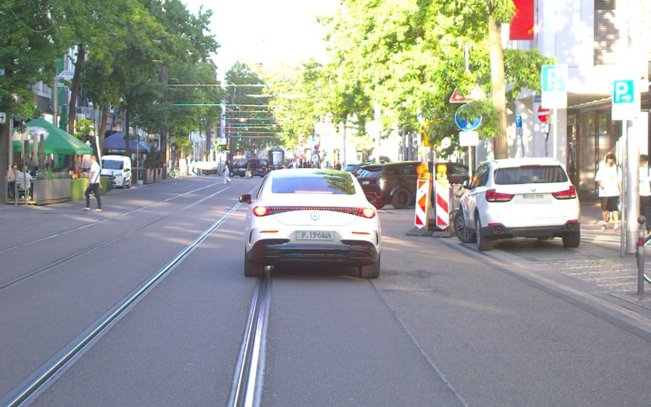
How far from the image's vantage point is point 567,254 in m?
27.3

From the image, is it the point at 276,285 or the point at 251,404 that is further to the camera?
the point at 276,285

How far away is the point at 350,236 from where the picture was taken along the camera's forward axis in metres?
19.6

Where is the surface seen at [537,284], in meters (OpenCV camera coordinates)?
(2.83, 1.07, 21.01)

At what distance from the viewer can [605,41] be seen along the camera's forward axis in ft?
167

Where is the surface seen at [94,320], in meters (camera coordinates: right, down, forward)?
(-2.24, 1.13, 15.17)

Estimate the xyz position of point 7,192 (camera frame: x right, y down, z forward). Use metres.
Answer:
(-11.23, -0.37, 54.92)

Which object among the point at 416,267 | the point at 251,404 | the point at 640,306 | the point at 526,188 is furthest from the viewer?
the point at 526,188

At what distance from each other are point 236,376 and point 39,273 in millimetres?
10208

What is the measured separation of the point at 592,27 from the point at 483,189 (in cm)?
2060

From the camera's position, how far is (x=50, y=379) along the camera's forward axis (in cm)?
1083

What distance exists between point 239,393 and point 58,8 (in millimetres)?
46427

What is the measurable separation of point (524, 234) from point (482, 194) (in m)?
1.97

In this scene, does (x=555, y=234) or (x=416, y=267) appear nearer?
(x=416, y=267)

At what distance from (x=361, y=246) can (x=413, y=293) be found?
1.34 meters

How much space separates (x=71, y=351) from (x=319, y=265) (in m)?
7.78

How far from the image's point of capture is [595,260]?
25.7m

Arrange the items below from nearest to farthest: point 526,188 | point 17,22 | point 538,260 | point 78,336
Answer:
1. point 78,336
2. point 538,260
3. point 526,188
4. point 17,22

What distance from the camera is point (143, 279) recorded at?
20095 mm

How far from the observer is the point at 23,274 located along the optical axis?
2094 cm

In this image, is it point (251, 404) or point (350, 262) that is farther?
point (350, 262)

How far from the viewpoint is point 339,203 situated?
19.9 metres

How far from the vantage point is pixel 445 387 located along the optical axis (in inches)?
429
